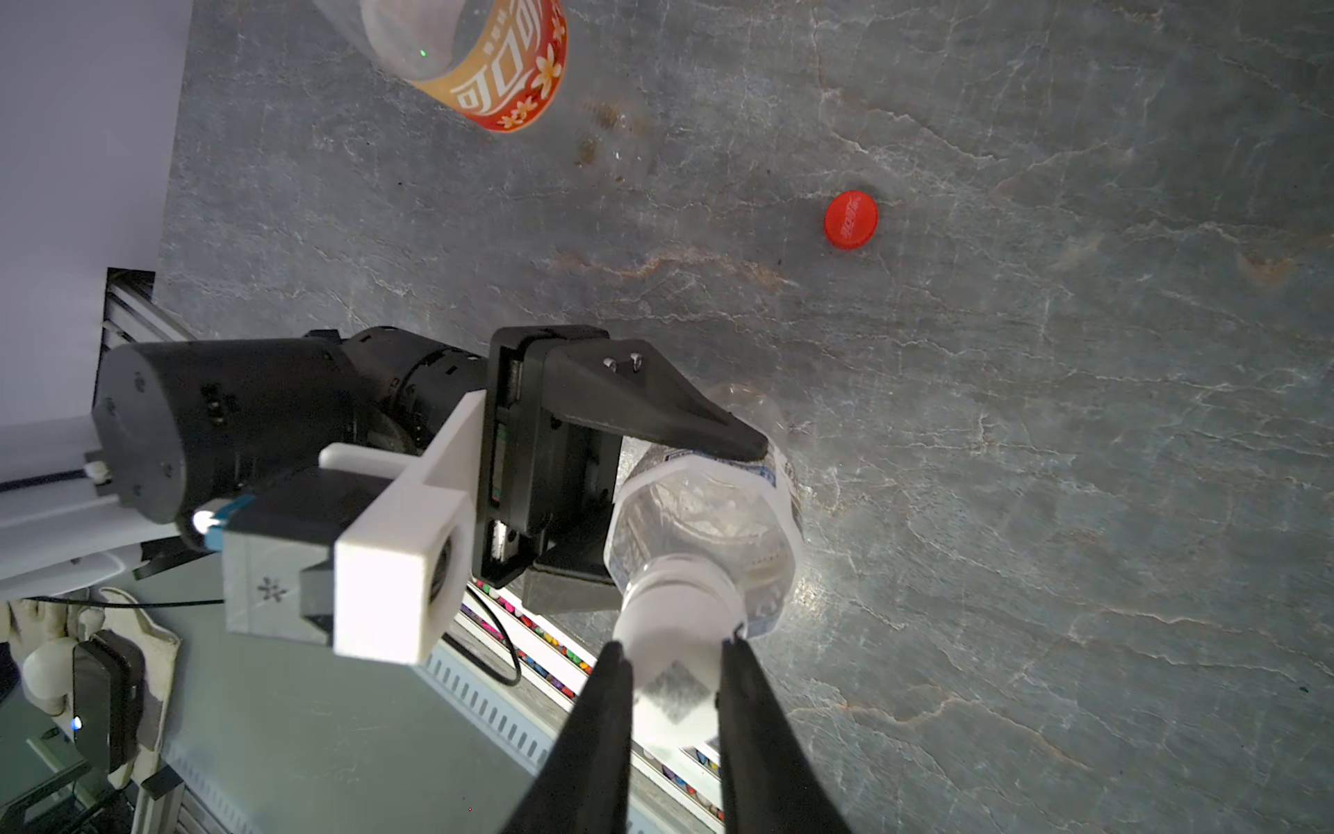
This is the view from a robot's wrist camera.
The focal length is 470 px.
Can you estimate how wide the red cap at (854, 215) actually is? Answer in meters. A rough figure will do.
0.03 m
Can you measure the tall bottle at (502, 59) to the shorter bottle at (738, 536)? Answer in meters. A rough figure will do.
0.18 m
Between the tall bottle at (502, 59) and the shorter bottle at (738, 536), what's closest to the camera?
the shorter bottle
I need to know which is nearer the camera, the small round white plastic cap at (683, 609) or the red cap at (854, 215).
the small round white plastic cap
